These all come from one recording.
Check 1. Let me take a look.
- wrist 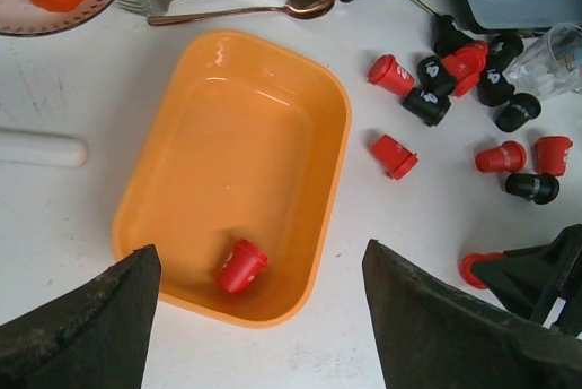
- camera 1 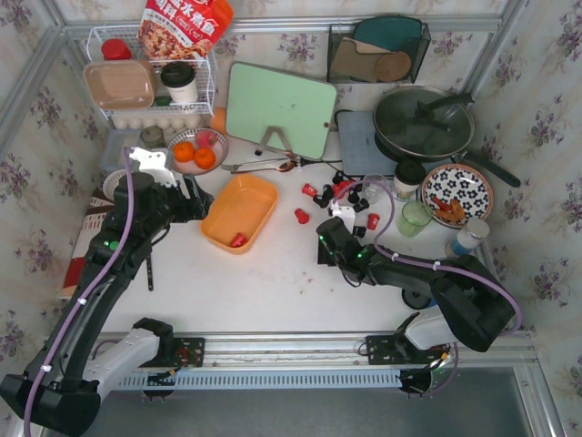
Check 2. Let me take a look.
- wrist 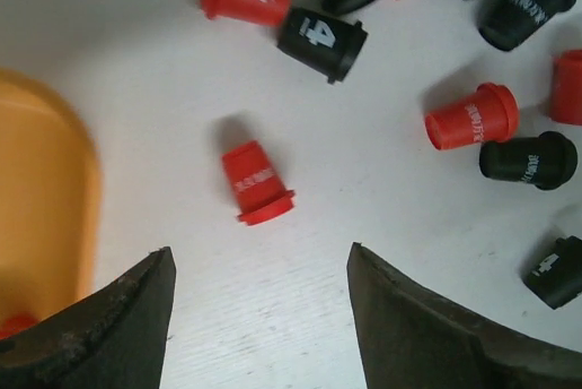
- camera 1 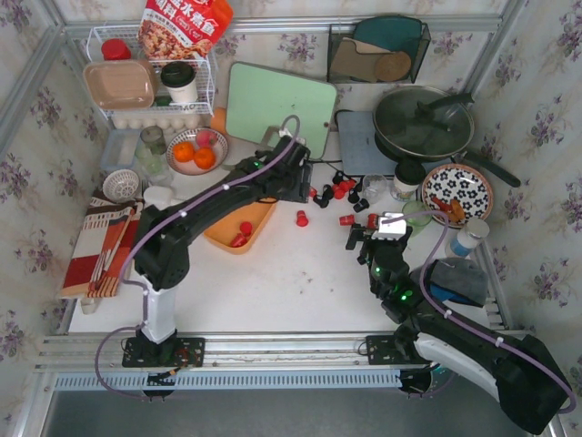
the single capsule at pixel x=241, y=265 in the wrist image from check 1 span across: 1.1 inches
